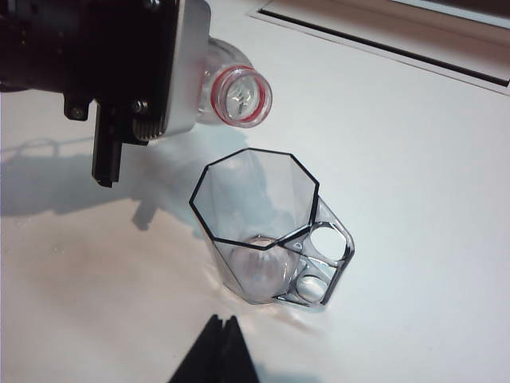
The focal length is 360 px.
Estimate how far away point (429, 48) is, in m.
0.495
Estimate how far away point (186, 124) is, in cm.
20.1
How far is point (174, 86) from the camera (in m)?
0.182
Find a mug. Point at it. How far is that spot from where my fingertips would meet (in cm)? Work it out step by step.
Where the fingertips would meet: pixel (225, 331), depth ~ 9.6 cm
Mug: pixel (257, 205), depth ~ 28.3 cm
Forward = object depth - fingertip depth = 28.3 - 9.6 = 18.7 cm
Right of the fingertips ~ 0.8 cm
Down from the fingertips ~ -2.5 cm
Straight-line distance = sqrt(forward**2 + right**2 + down**2) = sqrt(18.7**2 + 0.8**2 + (-2.5)**2) = 18.9 cm
